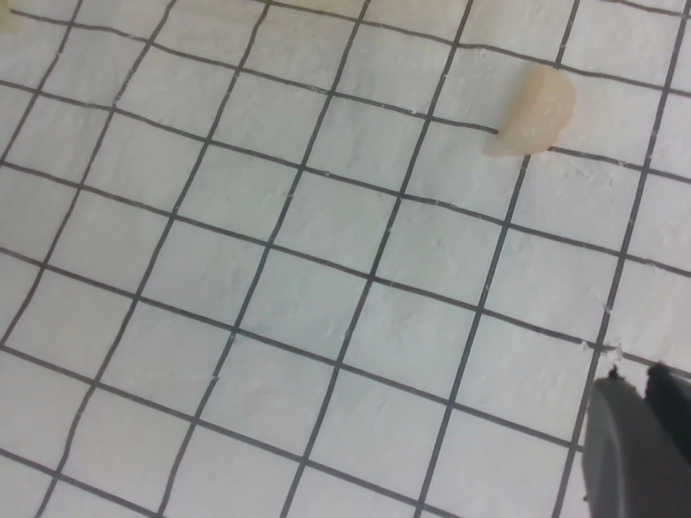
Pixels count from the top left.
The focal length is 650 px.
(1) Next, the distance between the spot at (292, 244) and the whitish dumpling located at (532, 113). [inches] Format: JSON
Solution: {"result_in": 4.8}
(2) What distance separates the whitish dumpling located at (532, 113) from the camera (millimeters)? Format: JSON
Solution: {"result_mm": 287}
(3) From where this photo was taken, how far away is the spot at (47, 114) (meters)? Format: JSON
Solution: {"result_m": 0.336}
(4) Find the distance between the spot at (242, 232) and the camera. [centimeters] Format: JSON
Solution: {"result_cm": 29.6}
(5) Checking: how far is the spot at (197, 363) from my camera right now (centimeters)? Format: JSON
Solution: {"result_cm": 28.2}
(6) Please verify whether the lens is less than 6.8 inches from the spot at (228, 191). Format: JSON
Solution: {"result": false}
